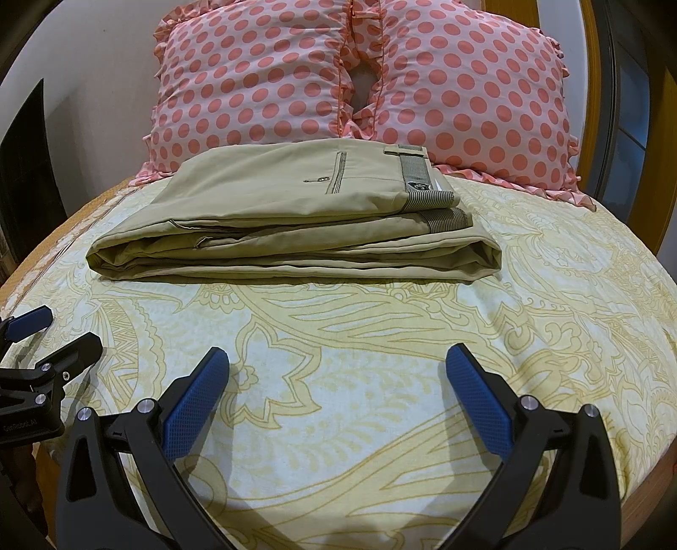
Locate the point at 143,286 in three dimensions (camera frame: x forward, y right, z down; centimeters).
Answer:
(15.4, -14.4, 0.8)

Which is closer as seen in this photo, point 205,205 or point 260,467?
point 260,467

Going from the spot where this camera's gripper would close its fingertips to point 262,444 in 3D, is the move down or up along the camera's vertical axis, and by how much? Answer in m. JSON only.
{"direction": "down", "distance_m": 0.028}

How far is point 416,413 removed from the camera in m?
0.09

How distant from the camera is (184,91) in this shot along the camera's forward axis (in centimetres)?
33.6

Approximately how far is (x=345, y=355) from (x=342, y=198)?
0.306ft

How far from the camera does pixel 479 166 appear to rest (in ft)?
1.11

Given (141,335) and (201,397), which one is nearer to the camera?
(201,397)

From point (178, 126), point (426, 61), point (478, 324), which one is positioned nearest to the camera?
point (478, 324)

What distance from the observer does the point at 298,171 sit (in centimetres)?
25.6

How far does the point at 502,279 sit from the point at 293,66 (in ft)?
1.42

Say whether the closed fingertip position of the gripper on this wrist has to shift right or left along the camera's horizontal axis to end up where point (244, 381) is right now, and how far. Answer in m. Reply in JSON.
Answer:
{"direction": "left", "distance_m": 0.042}

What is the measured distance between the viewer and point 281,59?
0.32m

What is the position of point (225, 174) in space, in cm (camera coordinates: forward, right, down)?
(26.0, -12.7, -11.5)

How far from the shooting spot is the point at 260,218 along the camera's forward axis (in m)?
0.15

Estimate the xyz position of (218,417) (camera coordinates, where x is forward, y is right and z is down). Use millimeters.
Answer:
(89, -50, 59)

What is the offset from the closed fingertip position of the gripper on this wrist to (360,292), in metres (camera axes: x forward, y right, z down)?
(0.018, 0.012, -0.028)

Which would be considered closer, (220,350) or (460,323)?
(220,350)

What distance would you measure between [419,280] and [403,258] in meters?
0.02

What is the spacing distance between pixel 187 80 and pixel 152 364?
1.695 feet

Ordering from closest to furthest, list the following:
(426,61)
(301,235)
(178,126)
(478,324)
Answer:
(478,324), (301,235), (426,61), (178,126)

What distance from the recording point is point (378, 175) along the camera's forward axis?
0.24m

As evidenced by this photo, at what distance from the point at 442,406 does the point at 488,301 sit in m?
0.07

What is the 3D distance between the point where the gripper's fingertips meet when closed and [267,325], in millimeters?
39

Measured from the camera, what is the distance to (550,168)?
300 millimetres

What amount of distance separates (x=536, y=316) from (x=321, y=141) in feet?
0.92

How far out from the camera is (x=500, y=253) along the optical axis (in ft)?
0.47
